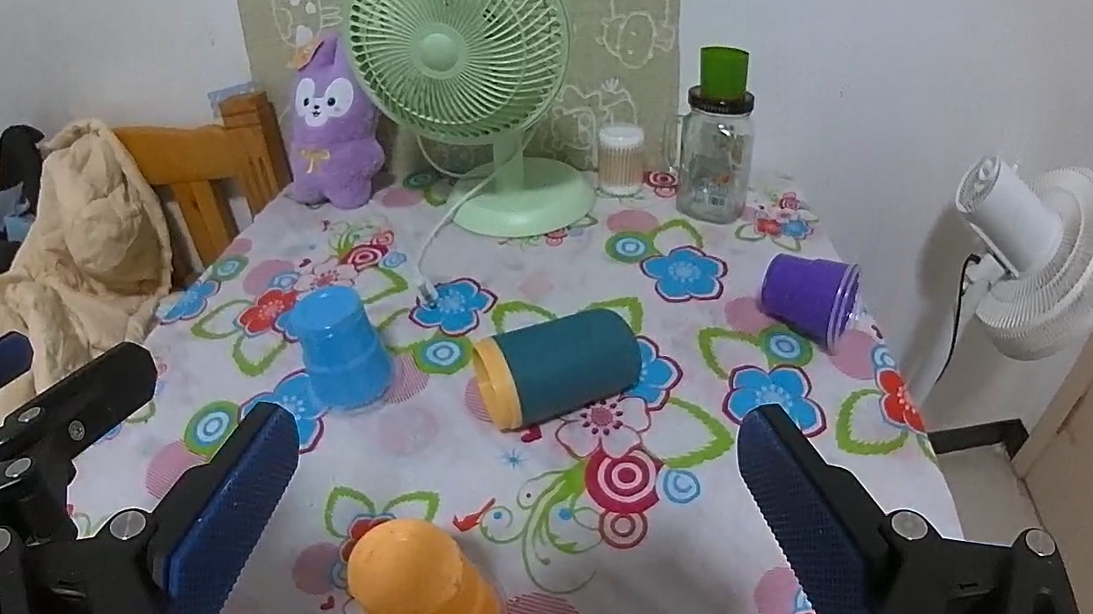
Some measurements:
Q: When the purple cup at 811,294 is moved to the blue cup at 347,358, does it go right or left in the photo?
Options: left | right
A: left
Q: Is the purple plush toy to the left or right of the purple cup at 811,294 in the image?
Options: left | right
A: left
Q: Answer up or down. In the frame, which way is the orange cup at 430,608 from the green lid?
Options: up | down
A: down
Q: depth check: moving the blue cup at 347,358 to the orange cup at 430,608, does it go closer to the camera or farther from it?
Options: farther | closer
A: closer
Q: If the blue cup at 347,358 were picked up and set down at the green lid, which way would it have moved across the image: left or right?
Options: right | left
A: right
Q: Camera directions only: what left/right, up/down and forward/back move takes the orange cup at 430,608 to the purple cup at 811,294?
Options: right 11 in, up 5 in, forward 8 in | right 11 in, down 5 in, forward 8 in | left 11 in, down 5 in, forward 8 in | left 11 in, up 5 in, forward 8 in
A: right 11 in, up 5 in, forward 8 in
